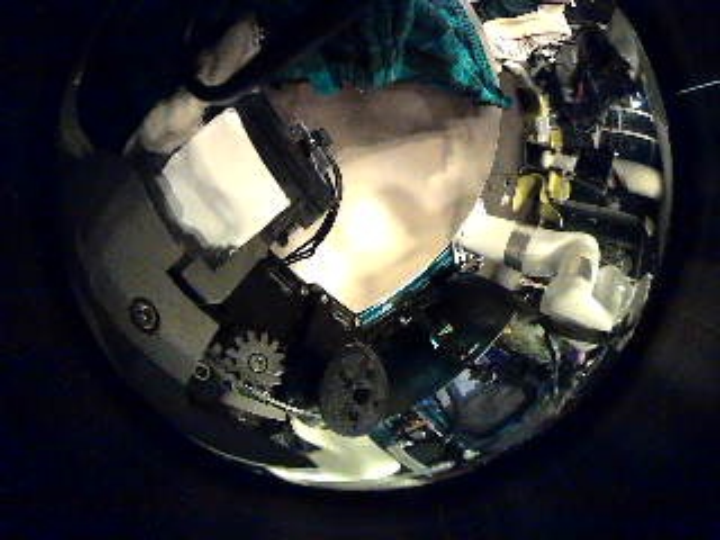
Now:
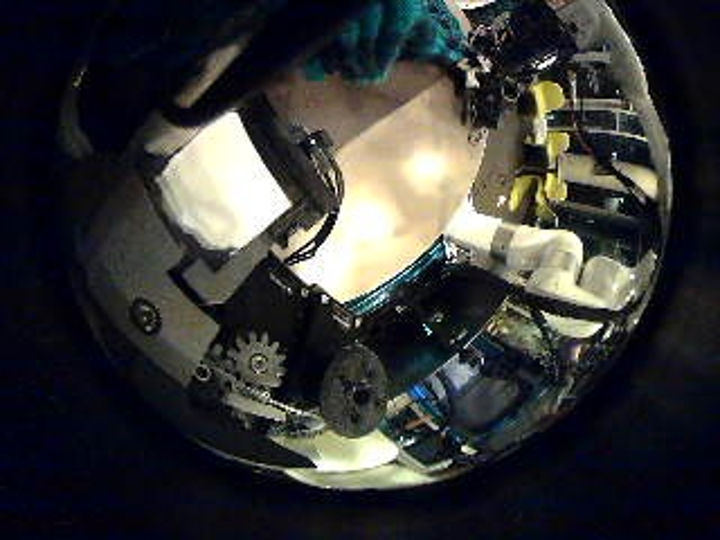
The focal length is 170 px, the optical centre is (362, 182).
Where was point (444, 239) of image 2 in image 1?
[453, 244]
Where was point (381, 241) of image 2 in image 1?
[385, 252]
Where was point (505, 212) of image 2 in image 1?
[508, 213]
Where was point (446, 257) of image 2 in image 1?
[454, 263]
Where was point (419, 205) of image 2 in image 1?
[428, 211]
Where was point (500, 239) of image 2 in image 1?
[515, 244]
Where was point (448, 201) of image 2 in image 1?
[459, 204]
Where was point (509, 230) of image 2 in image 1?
[525, 234]
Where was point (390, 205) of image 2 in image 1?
[395, 212]
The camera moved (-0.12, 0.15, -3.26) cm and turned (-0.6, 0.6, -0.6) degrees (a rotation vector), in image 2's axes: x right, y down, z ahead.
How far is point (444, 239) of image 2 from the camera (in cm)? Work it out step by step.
Match in image 1: (453, 244)
Lens distortion: too large to triangulate
Depth by eye ~ 39.4 cm
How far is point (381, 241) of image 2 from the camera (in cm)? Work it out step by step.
Match in image 1: (385, 252)
Lens distortion: small
With the camera's turn undone = (385, 252) rotated by (0.6, -0.6, 0.6) degrees = (382, 250)
Parallax in y = 250 - 241 = 9 px, too small to triangulate
Depth by eye ~ 25.0 cm
